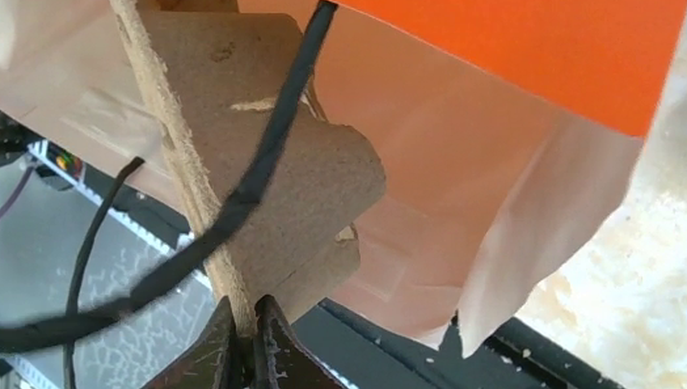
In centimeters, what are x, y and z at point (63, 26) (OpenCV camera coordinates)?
(-11.3, -6.8, 22.0)

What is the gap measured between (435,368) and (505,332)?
66 mm

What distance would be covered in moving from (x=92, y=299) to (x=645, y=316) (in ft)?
1.816

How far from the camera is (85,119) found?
22.7 cm

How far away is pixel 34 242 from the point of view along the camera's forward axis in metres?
0.651

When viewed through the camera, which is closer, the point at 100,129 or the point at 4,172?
the point at 100,129

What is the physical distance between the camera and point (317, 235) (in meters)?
0.138

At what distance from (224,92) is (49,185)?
0.565m

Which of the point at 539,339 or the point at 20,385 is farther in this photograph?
the point at 20,385

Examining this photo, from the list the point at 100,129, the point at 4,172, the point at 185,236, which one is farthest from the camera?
the point at 4,172

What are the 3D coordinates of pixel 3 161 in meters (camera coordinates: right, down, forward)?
(-0.311, -0.031, 0.484)

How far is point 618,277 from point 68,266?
1.844 feet

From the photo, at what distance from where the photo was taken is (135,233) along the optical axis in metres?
0.571

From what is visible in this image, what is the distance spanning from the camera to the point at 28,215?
639 mm

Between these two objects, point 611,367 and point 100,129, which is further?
point 611,367

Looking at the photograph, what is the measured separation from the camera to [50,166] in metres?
0.593

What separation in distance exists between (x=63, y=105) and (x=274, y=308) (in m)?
0.157

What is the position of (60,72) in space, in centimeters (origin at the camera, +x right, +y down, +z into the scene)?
(-11.7, -5.1, 22.4)

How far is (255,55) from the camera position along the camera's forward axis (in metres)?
0.140

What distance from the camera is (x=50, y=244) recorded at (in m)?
0.638

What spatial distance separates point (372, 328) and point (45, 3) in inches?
14.51

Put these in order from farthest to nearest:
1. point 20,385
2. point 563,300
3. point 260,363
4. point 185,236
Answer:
point 20,385 > point 185,236 > point 563,300 > point 260,363

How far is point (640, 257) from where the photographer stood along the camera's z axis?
0.392m
